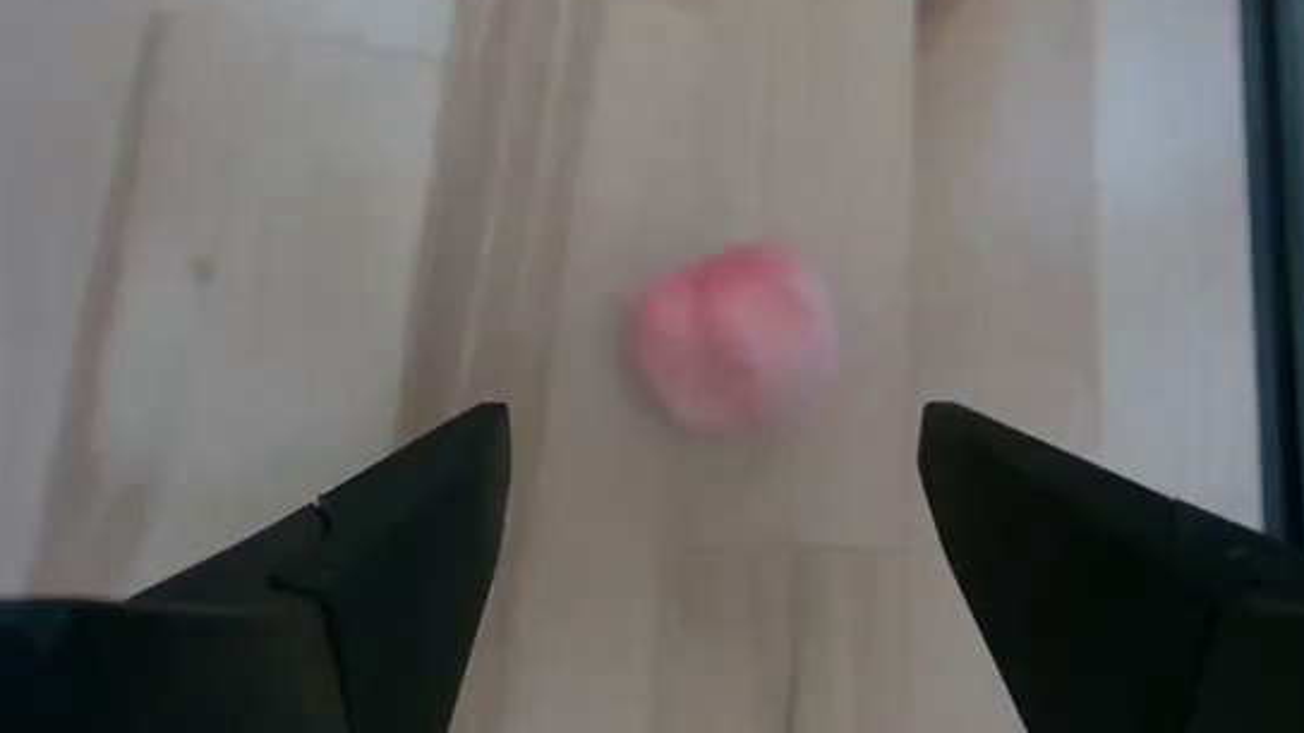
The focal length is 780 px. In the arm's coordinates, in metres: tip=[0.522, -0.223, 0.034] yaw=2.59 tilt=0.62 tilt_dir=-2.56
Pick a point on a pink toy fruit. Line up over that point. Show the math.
Pink toy fruit: at (732, 338)
Where the gripper would land: (659, 451)
Gap right in the picture ≈ 0.005 m
Gap up in the picture ≈ 0.016 m
Picture right, in the arm's axes = (cos(yaw), sin(yaw)) = (cos(2.59), sin(2.59)) = (-0.852, 0.524)
Picture up, in the arm's axes = (-sin(yaw), cos(yaw)) = (-0.524, -0.852)
Move = gap right × picture right + gap up × picture up = 0.005 × (-0.852, 0.524) + 0.016 × (-0.524, -0.852) = (-0.013, -0.011) m
Goal = tip + move = (0.522, -0.223) + (-0.013, -0.011) = (0.509, -0.234) m
Length of the move = √((-0.013)² + (-0.011)²) = 0.017 m
Lined up already (within 0.02 m)? 0.017 < 0.02, so yes
